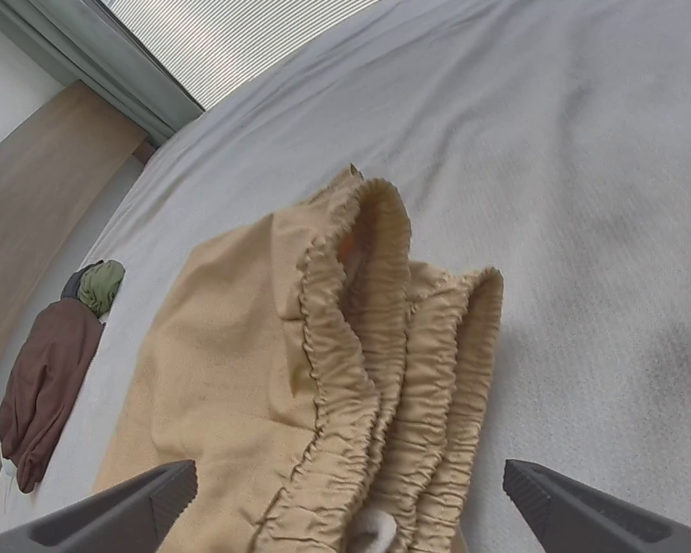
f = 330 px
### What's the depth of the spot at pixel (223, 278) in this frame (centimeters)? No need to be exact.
About 22 cm.

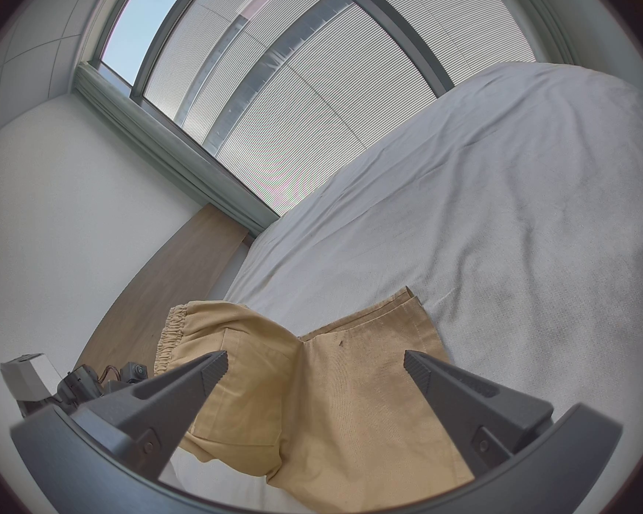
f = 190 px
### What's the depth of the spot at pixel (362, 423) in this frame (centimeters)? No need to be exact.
About 18 cm.

